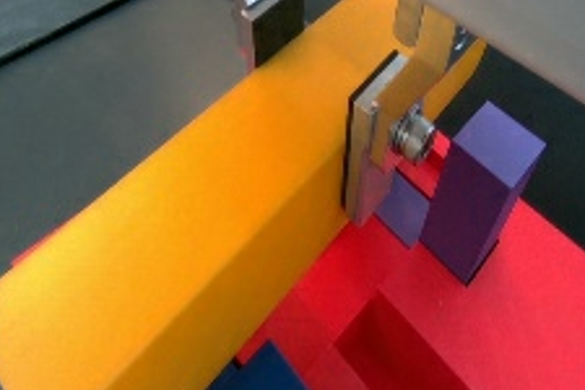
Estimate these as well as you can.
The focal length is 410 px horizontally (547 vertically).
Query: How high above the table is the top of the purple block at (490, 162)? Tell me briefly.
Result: It reaches 10.7 cm.
